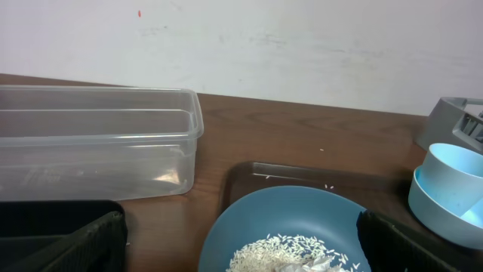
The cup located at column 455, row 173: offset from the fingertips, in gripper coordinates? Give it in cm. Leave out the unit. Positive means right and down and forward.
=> [24.7, 9.1, 16.4]
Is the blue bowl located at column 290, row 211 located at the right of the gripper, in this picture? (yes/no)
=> Yes.
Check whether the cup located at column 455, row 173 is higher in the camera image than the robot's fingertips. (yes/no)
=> Yes.
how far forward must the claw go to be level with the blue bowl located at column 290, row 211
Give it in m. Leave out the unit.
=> 0.160
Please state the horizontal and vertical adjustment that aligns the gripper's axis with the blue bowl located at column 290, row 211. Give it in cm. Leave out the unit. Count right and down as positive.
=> [5.9, 14.4]
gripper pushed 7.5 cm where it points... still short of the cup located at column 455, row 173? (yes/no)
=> Yes.
